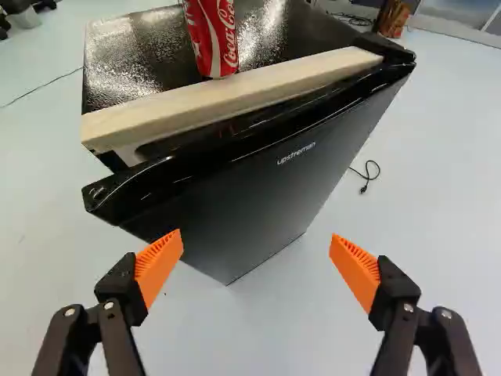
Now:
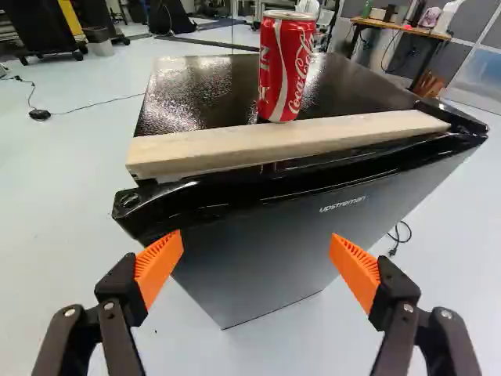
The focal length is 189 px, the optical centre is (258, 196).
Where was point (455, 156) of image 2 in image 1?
[388, 88]
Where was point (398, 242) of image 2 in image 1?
[368, 180]
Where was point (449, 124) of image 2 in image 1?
[383, 57]
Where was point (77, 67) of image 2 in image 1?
[2, 48]
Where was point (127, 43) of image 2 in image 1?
[54, 7]
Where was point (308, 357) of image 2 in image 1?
[299, 287]
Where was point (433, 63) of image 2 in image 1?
out of view
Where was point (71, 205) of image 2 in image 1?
[45, 202]
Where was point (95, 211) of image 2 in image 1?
[72, 203]
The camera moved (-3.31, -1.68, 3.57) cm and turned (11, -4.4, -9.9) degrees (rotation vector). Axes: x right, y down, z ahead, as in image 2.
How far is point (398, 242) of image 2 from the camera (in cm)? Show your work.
Same point in image 1: (368, 180)
Lens distortion: small
With the camera's turn undone = (368, 180) rotated by (-11, 4.4, 9.9) degrees = (388, 238)
Disparity in x = 388 - 398 = -10 px
Pixels from centre = 388 - 258 = 130 px
Depth = (focal length × move right - pixels from centre × move ahead) / disparity = (189 × (-3.31) - 130 × 3.57) / (-10) = (-625.59 - 464.1) / (-10) = -1089.69 / (-10) = 109.0 cm
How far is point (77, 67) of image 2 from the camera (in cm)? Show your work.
Same point in image 1: (2, 48)
Lens distortion: too large to triangulate
Depth by eye ≈ 258.6 cm
